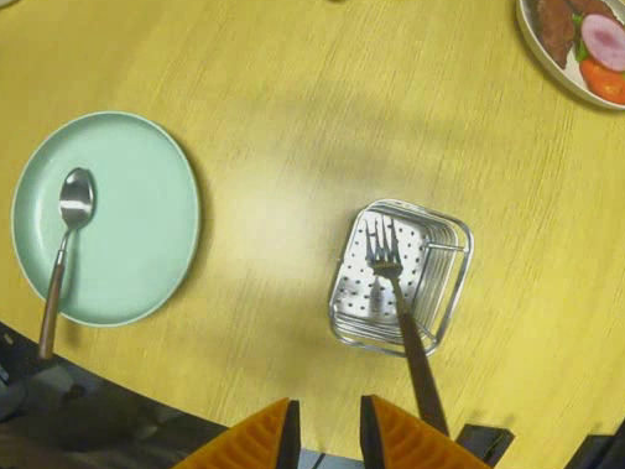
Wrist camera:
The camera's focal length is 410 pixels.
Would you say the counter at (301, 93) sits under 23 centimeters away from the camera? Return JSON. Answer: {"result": false}
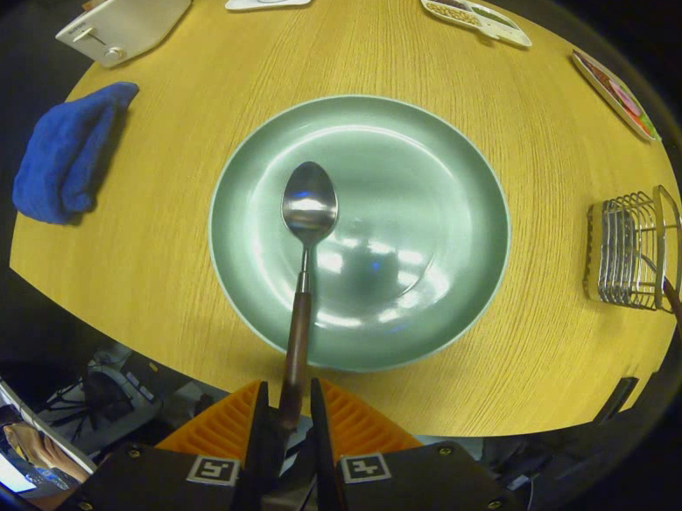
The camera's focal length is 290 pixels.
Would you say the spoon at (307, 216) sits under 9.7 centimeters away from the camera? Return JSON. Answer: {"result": false}
